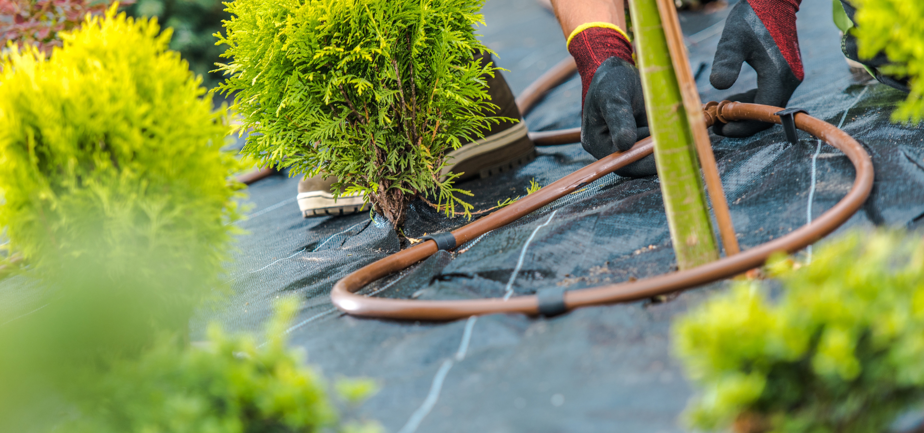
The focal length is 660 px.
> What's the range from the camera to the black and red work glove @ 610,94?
69.9 centimeters
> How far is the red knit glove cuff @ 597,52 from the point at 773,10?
19.0 centimeters
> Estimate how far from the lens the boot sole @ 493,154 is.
89.8 centimeters
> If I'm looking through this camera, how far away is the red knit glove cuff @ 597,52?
75.6 centimeters
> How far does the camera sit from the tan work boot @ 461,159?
87.9 centimeters
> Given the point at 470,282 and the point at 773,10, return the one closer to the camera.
The point at 470,282
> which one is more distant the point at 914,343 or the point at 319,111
The point at 319,111
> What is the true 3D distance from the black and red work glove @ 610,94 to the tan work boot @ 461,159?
24.4 centimeters
